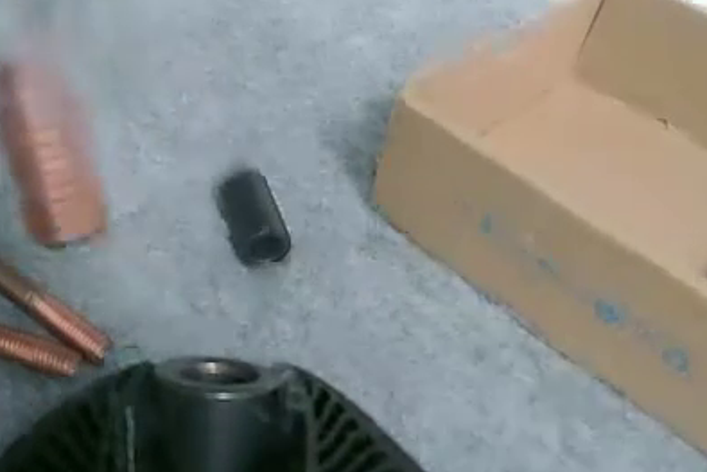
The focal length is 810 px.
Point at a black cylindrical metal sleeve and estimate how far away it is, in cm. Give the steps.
Location: (259, 234)
Edge pixels: (228, 229), (278, 208)
Size in pixels = √((278 − 228)² + (229 − 208)²) = 54 px
Actual size ≈ 1.8 cm
Distance = focal length × actual size / size in pixels = 810 × 1.8 / 54 = 27.0 cm
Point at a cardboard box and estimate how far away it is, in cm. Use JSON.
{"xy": [585, 166], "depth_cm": 32.8}
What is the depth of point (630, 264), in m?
0.23
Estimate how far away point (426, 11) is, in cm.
40.3
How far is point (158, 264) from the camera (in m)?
0.27
